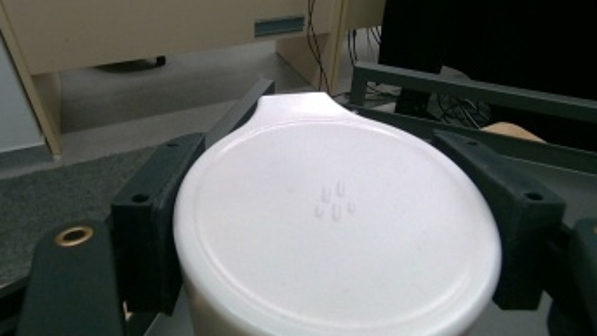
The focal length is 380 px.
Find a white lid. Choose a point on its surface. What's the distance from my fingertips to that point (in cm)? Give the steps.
Where the fingertips would meet: at (310, 161), depth ≈ 11.4 cm
White lid: at (336, 227), depth ≈ 6.7 cm
Ahead = object depth − fingertip depth = 6.7 − 11.4 = -4.7 cm
Right of the fingertips ≈ 0.1 cm
Down from the fingertips ≈ 0.9 cm
Total distance = √(ahead² + right² + down²) = √((-4.7)² + 0.1² + 0.9²) = 4.8 cm
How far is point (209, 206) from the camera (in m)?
0.070
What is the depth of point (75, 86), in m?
1.932
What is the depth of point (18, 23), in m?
1.163
